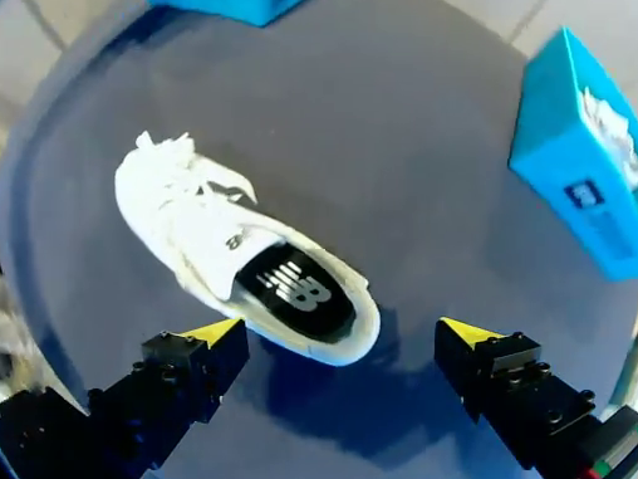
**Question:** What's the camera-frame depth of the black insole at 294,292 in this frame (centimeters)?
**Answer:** 21.7 centimeters

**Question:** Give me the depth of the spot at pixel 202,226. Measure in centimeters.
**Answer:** 16.0 centimeters

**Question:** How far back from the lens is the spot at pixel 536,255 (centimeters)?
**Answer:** 27.2 centimeters

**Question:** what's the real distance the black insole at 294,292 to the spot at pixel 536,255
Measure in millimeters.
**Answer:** 322 millimeters

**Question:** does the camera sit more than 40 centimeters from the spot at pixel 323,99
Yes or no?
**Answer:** no

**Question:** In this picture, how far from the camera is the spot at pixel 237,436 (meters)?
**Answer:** 0.230 meters

